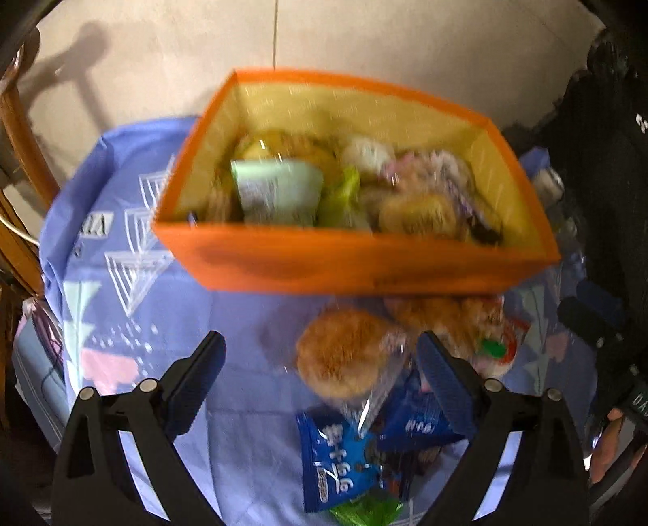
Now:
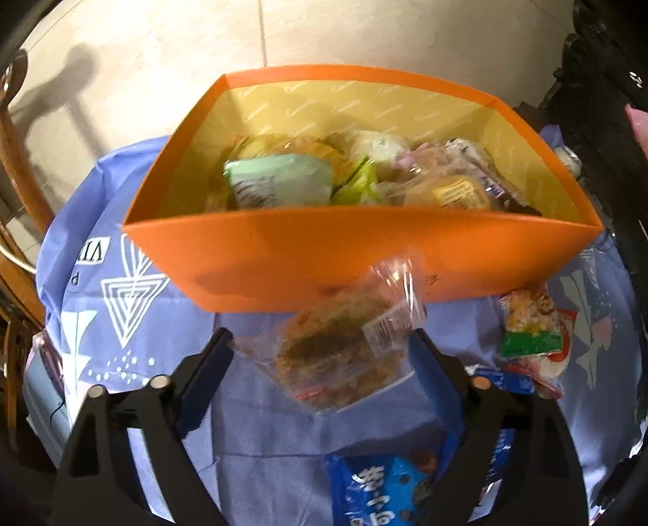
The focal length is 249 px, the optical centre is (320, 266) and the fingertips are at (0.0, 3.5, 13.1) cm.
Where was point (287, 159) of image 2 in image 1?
[286, 168]
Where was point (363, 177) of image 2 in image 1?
[348, 188]
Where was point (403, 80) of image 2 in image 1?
[400, 93]
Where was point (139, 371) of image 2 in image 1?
[143, 338]
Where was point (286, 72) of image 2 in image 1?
[292, 75]
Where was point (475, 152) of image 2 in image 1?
[456, 168]
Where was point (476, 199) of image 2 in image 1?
[443, 219]
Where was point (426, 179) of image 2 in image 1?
[404, 193]
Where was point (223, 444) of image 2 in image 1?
[214, 401]
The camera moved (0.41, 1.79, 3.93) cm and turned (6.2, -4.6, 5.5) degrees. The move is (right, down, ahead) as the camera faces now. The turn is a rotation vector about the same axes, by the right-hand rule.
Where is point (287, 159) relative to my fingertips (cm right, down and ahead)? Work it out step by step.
Match in image 1: (286, 168)
Lens distortion: small
Corrected for the turn = (286, 168) rotated by (-6.2, 4.6, -5.5) degrees = (299, 201)
Shift in y = 201 - 159 = 42 px
Pixels from centre = 201 - 266 = -65 px
Depth = (focal length * move down - pixels from centre * move ahead) / shift = (249 * 1.79 - (-65) * 3.93) / 42 = (445.71 - (-255.45)) / 42 = 701.16 / 42 = 16.7 cm
Right of the camera ~ -2.4 cm
Down from the camera ~ -7.7 cm
Offset = (right, down, depth) - fingertips = (-2.4, -7.7, 16.7) - (0.0, 3.5, 13.1) = (-2.4, -11.2, 3.6) cm
Is that point where the fingertips would close? no
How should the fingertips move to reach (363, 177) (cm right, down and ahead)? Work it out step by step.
Match in image 1: (348, 188)
Lens distortion: small
Corrected for the turn = (348, 188) rotated by (-6.2, 4.6, -5.5) degrees = (361, 213)
Shift in y = 213 - 177 = 36 px
Pixels from centre = 213 - 266 = -53 px
Depth = (focal length * move down - pixels from centre * move ahead) / shift = (249 * 1.79 - (-53) * 3.93) / 36 = (445.71 - (-208.29)) / 36 = 654 / 36 = 18.2 cm
Right of the camera ~ 3.3 cm
Down from the camera ~ -6.9 cm
Offset = (right, down, depth) - fingertips = (3.3, -6.9, 18.2) - (0.0, 3.5, 13.1) = (3.3, -10.4, 5.1) cm
Is that point where the fingertips would close? no
